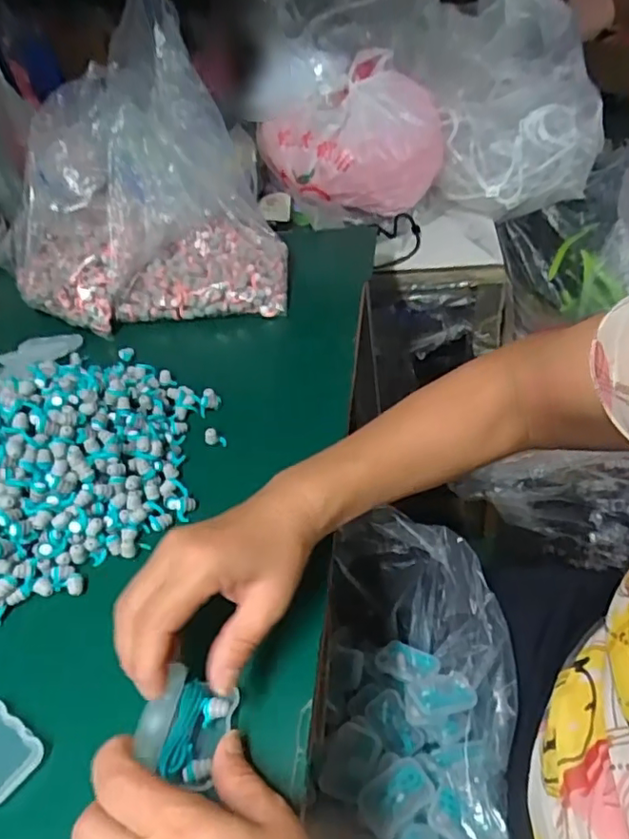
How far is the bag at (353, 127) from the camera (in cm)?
77.7
